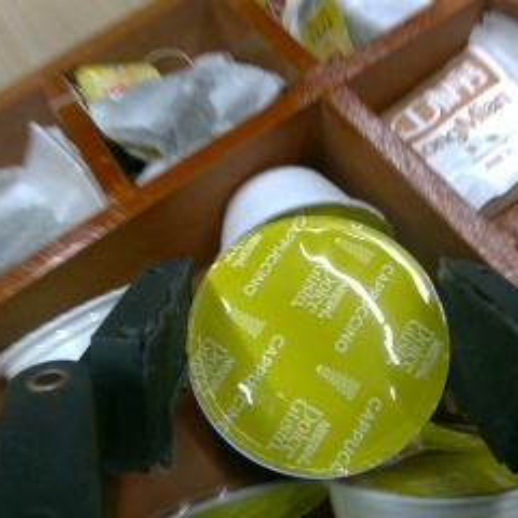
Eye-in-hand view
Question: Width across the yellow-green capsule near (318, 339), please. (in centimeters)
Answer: 5.3

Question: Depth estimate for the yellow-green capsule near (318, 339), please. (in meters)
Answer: 0.086

